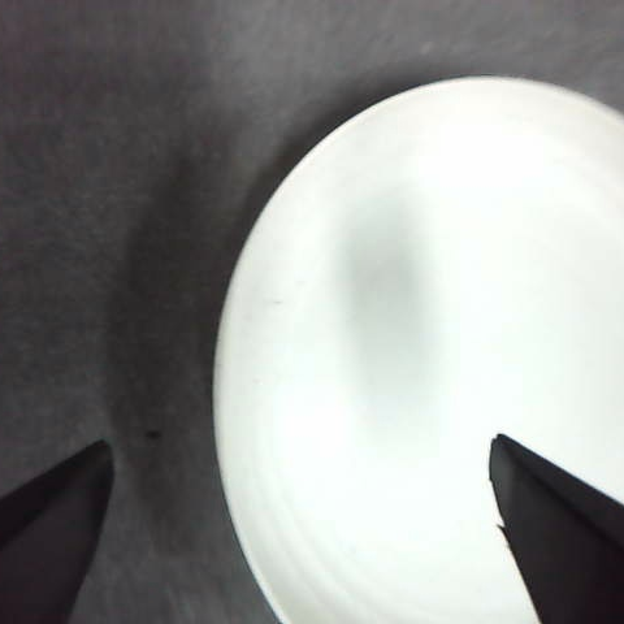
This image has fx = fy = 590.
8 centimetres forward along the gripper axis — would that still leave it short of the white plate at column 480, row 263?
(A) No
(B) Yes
(B) Yes
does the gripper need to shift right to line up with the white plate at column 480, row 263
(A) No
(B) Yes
(B) Yes
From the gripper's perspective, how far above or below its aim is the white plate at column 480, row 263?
1.2 centimetres up
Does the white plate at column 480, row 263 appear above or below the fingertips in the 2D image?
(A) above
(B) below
(A) above
